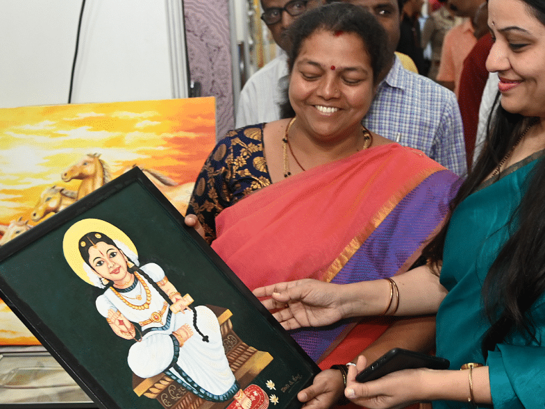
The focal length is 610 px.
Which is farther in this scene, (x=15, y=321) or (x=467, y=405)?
(x=15, y=321)

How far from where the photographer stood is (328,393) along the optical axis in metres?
1.30

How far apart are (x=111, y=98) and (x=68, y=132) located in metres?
0.19

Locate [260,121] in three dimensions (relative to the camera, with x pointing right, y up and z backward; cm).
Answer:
(-5, 36, -263)

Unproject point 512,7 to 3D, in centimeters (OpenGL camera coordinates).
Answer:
(42, 34, -105)

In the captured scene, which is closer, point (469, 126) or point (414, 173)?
point (414, 173)

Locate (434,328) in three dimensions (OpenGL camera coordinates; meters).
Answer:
(0.41, -0.31, -1.52)

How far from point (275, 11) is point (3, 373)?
1801 mm

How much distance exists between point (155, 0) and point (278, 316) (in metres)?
1.18

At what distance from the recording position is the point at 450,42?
15.3ft

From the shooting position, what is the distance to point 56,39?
2.07 meters

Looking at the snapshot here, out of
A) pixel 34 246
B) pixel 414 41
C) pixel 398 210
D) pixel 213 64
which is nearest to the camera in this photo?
pixel 34 246

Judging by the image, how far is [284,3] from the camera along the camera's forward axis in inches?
105

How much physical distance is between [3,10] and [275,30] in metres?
1.16

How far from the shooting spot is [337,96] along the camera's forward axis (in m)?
1.59

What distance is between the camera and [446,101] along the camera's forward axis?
7.60 ft

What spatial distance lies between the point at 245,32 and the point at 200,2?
41.0 inches

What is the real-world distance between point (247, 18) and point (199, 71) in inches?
53.9

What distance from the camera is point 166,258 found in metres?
1.23

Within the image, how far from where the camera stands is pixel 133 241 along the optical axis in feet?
3.95

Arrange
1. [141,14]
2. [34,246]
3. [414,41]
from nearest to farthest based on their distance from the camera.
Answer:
1. [34,246]
2. [141,14]
3. [414,41]

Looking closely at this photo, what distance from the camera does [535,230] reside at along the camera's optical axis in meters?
1.05

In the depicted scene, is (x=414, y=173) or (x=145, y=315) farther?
(x=414, y=173)
